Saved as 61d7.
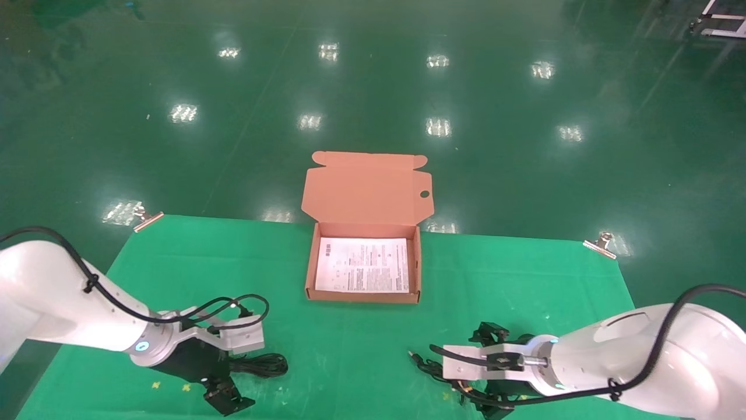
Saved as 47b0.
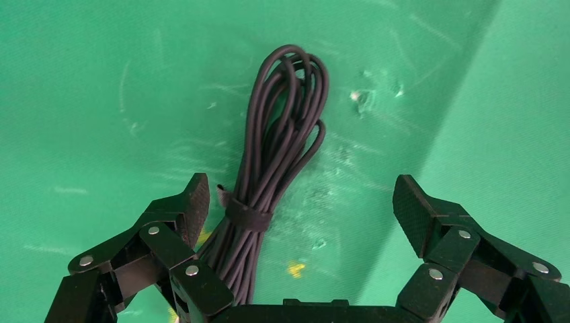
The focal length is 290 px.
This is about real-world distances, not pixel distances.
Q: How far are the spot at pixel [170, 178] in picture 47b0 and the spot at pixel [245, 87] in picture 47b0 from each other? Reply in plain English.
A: Around 0.079 meters, point to point.
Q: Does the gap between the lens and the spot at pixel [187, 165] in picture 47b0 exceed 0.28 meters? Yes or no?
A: No
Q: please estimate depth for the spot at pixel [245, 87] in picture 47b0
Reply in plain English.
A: Estimated at 0.186 meters.
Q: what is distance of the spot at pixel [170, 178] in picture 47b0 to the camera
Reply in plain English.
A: About 0.195 meters.
